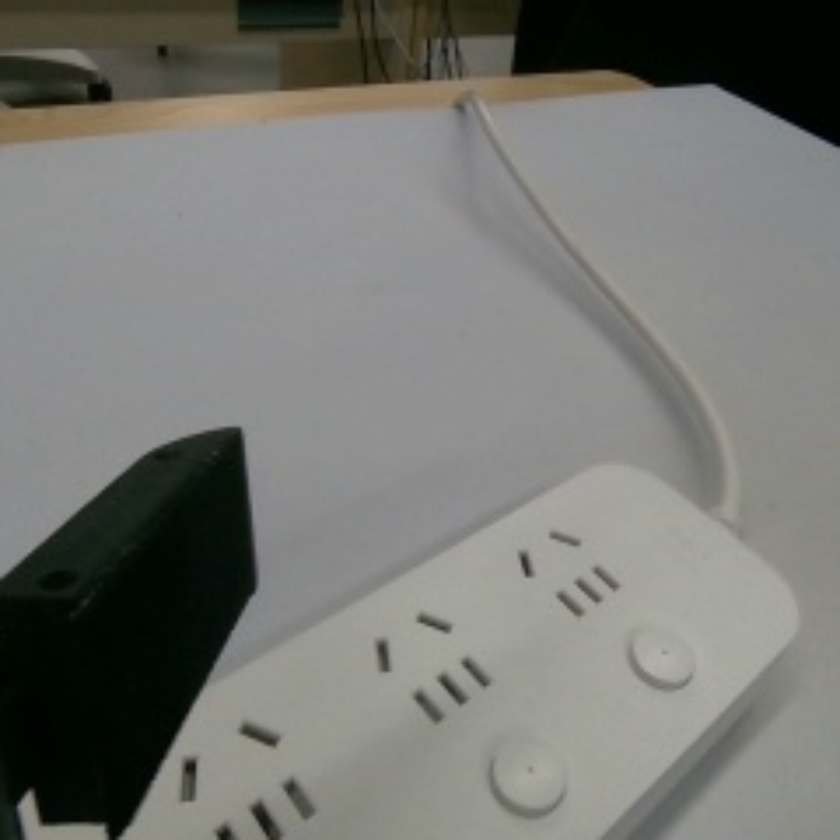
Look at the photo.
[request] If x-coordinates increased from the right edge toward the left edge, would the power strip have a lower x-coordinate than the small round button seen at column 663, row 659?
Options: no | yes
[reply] no
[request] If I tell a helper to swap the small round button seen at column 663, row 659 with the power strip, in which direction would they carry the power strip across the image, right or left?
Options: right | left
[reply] right
